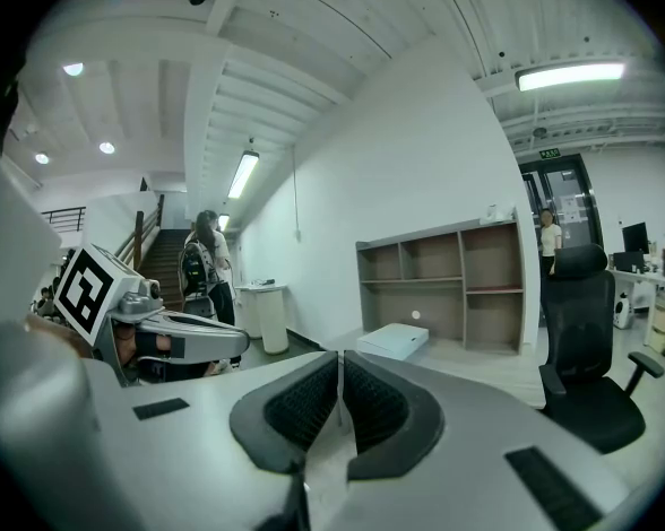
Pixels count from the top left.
(1) Nearer to camera: the surface at x=336, y=160, or the surface at x=423, y=267?
Solution: the surface at x=423, y=267
(2) Nearer to camera: the surface at x=347, y=250, or the surface at x=439, y=231?
Solution: the surface at x=439, y=231
(3) Nearer to camera: the surface at x=278, y=188, or the surface at x=400, y=139?
Solution: the surface at x=400, y=139
